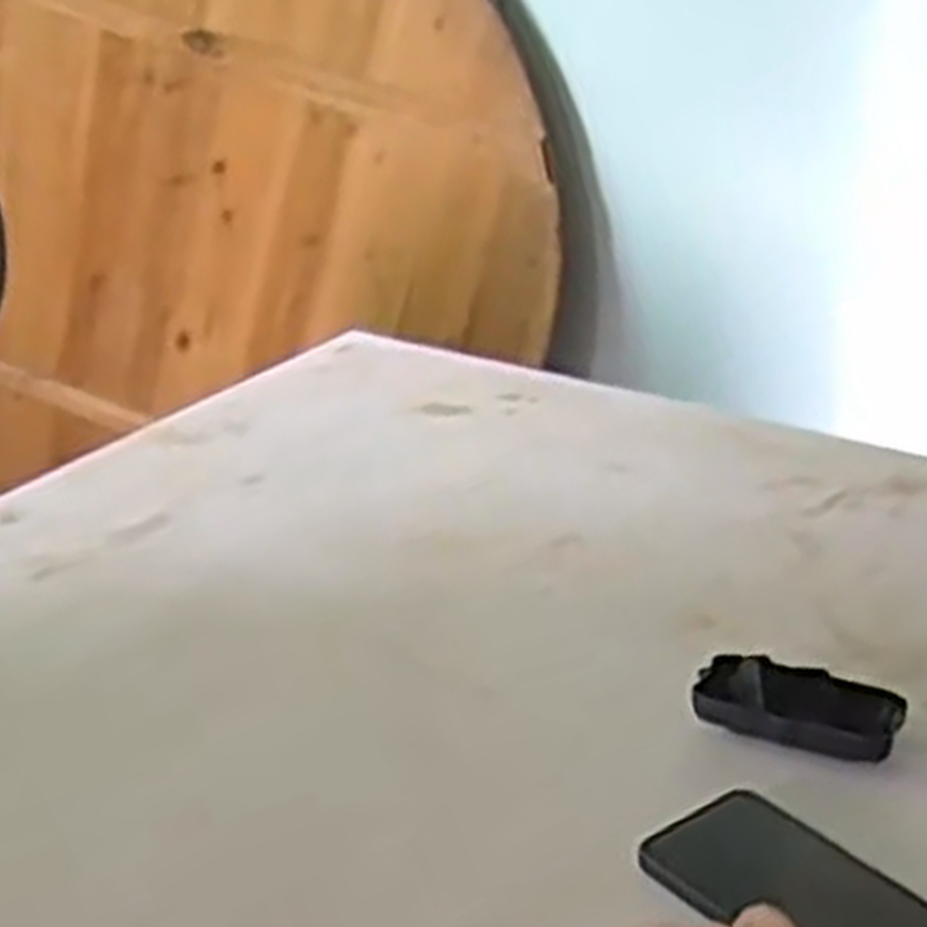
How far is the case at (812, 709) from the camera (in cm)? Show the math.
Edge pixels: (696, 679), (899, 731)
Physical span ≈ 11.3 cm
Span in pixels = sqrt((899 - 696)^2 + (731 - 679)^2) = 210 px
Focal length ≈ 1490 px
Depth = focal length * physical span / span in pixels = 1490 * 11.3 / 210 = 80.2 cm
